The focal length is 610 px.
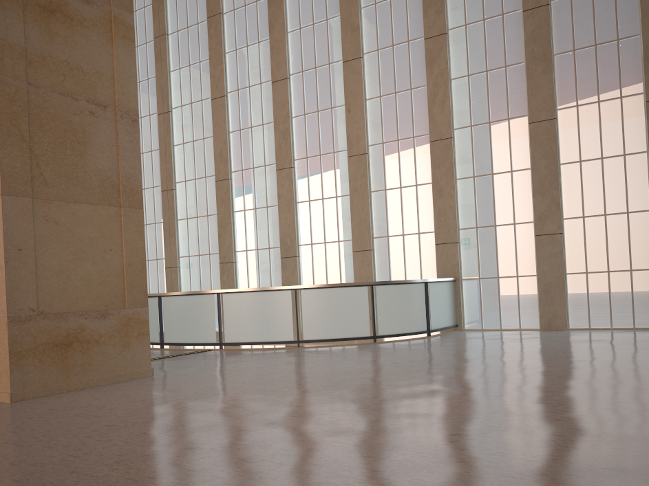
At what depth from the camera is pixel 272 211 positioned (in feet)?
81.0

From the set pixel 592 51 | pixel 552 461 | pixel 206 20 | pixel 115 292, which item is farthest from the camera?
pixel 206 20

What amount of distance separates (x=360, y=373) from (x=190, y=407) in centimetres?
370

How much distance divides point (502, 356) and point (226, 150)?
16.5 meters

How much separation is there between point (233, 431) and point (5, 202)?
6.20 m

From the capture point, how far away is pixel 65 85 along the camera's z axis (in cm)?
1174

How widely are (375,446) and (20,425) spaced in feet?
16.8

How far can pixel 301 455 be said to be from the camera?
5962mm

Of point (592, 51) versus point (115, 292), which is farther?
point (592, 51)

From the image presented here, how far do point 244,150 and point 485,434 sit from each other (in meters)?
20.7

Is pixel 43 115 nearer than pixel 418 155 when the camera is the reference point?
Yes

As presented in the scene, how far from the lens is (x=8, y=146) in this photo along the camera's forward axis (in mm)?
10657

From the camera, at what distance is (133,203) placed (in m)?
12.8

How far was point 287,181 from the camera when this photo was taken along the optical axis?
24147 millimetres

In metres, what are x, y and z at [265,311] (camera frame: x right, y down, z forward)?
(-1.69, 1.95, 17.36)

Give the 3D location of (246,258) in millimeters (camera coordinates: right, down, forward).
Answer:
(-3224, 637, 25319)

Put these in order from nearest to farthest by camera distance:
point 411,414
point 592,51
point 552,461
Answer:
1. point 552,461
2. point 411,414
3. point 592,51

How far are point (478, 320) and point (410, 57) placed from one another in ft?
30.8

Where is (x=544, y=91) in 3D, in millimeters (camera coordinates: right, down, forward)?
(6750, -4626, 18899)

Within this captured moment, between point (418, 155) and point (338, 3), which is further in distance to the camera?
point (338, 3)

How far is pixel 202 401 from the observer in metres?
9.37

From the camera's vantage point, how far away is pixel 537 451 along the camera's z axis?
18.5 ft

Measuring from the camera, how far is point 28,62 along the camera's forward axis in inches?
440
